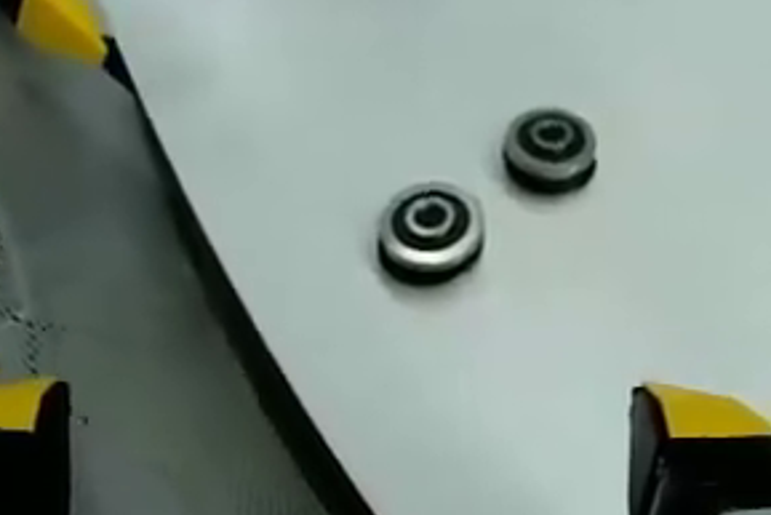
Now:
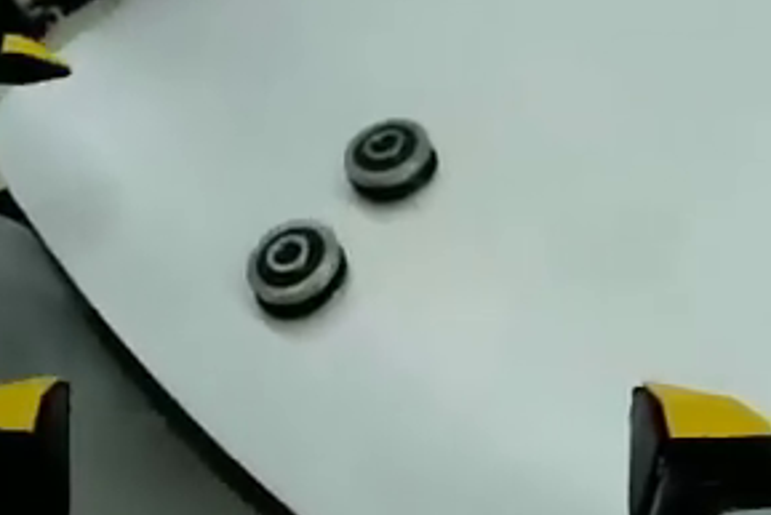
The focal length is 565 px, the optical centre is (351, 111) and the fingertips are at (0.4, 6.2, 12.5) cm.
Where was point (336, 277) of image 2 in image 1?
[472, 255]
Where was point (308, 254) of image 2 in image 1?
[451, 224]
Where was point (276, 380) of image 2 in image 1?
[380, 344]
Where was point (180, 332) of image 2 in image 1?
[283, 261]
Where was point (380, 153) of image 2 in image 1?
[544, 141]
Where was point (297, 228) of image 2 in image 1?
[443, 192]
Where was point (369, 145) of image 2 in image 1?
[536, 129]
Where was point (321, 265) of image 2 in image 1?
[461, 239]
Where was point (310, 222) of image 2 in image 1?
[458, 190]
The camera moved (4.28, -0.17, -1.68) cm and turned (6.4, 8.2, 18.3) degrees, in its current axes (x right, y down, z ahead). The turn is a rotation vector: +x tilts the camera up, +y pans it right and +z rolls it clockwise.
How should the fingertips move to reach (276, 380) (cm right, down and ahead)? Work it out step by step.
In image 1: (380, 344)
Lens distortion: too large to triangulate
Depth by eye ~ 20.4 cm
Right of the camera ~ -3.0 cm
Down from the camera ~ 10.6 cm
Offset = (right, down, depth) - fingertips = (-3.0, 10.6, 20.4) - (0.4, 6.2, 12.5) = (-3.4, 4.4, 7.9) cm
Would closing now pinch that exact spot? no
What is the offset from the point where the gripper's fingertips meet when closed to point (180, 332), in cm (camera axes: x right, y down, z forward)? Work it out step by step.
In image 1: (283, 261)
Lens distortion: too large to triangulate
Depth by eye ~ 23.7 cm
Right of the camera ~ -7.9 cm
Down from the camera ~ 10.1 cm
Offset = (right, down, depth) - fingertips = (-7.9, 10.1, 23.7) - (0.4, 6.2, 12.5) = (-8.3, 3.9, 11.2) cm
Would closing now pinch that exact spot? no
